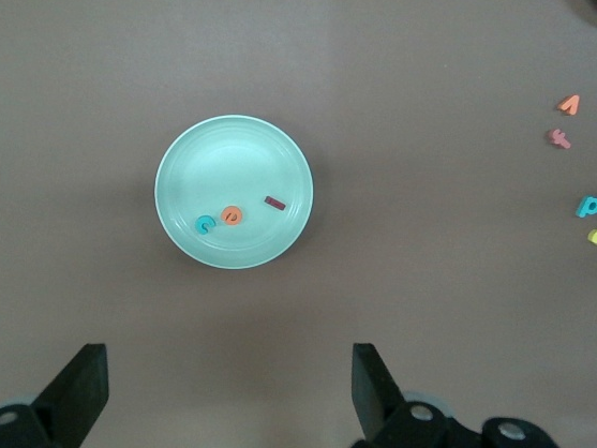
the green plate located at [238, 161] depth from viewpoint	0.537 m
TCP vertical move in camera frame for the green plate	up
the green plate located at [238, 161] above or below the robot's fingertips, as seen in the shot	above
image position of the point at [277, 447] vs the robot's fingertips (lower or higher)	lower
